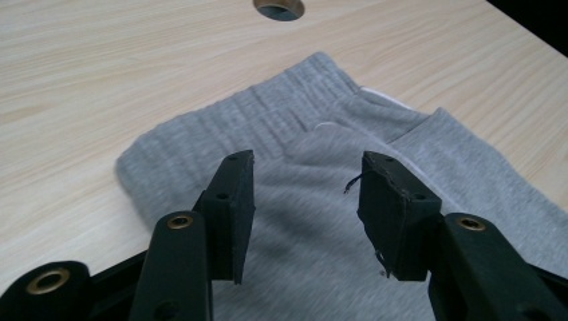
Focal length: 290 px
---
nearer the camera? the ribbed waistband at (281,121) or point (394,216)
Point (394,216)
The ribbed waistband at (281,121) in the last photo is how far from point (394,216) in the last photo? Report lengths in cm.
Approximately 12.8 centimeters
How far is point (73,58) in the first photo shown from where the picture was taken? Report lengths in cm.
Approximately 20.5 centimeters
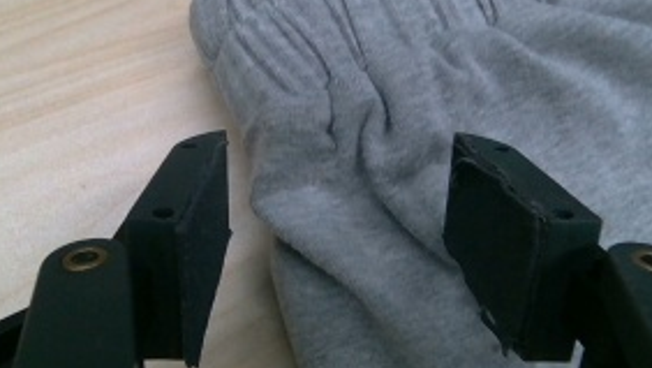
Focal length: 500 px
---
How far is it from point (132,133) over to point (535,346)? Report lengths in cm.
Approximately 11.4 centimeters
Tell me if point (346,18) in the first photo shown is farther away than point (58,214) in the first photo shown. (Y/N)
Y
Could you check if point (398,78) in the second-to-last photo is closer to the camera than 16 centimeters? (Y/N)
N
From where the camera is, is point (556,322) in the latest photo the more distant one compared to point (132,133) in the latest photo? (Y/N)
N
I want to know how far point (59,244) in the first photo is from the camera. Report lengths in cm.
Approximately 14.6 centimeters
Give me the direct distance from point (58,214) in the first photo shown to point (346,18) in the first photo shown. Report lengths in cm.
Approximately 27.9 centimeters
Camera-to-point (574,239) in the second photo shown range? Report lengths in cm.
Approximately 7.2 centimeters
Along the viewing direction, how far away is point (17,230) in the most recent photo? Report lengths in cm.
Approximately 12.6 centimeters
